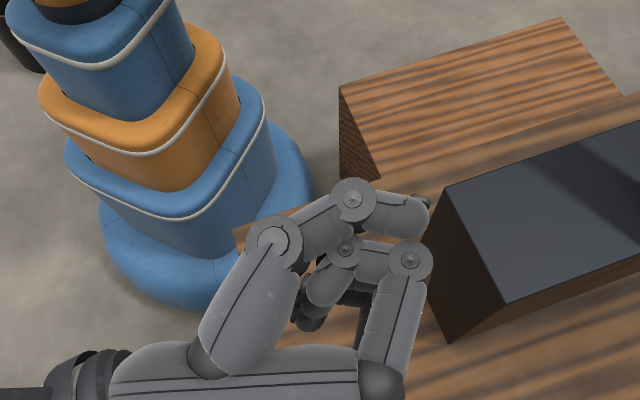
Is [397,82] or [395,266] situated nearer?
[395,266]

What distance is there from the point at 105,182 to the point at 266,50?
915mm

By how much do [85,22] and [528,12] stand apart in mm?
1531

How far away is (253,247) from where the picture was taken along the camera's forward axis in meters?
0.18

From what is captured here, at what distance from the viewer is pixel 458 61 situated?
1037mm

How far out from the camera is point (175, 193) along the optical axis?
865 mm

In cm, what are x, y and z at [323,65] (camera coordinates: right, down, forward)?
(1.2, -45.7, 158.5)

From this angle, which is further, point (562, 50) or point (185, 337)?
point (185, 337)

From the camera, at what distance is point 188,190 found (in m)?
0.87

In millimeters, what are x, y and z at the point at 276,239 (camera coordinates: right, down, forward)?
(-16, 15, 175)

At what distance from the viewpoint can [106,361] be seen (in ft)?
0.61

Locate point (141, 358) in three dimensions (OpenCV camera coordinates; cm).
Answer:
(-6.6, 5.9, 17.4)

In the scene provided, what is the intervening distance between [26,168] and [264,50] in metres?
0.85

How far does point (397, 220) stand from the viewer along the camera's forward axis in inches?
6.93

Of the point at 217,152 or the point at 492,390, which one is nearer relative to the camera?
the point at 492,390

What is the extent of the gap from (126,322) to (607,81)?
129.3 cm

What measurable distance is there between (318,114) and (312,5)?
483 millimetres

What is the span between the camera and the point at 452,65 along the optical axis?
1033mm

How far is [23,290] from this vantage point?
50.84 inches

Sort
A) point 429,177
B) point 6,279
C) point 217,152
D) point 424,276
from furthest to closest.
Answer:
point 6,279
point 217,152
point 429,177
point 424,276

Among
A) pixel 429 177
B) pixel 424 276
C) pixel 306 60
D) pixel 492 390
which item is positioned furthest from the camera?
pixel 306 60

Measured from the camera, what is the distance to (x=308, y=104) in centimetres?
151.9

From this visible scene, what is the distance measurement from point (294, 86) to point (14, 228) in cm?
95.3
